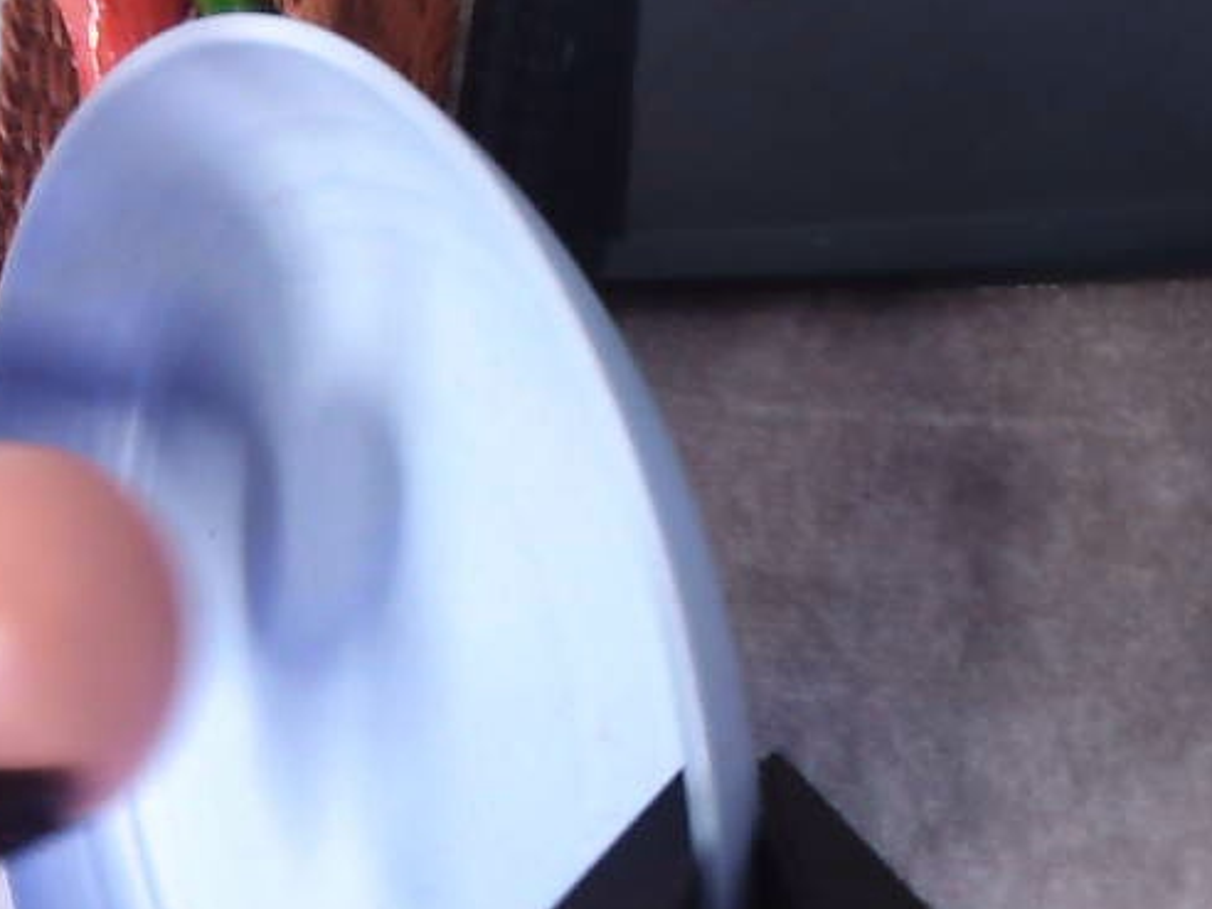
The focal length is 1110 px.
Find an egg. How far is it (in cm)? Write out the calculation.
Location: (52, 604)
Edges: (52, 449), (52, 769)
Apparent span = 769 − 449 = 320 px
Physical span ≈ 4.8 cm
Depth = focal length × physical span ÷ apparent span = 1110 × 4.8 ÷ 320 = 16.6 cm
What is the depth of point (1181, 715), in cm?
18.6
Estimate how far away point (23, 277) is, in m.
0.185
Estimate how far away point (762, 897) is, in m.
0.102
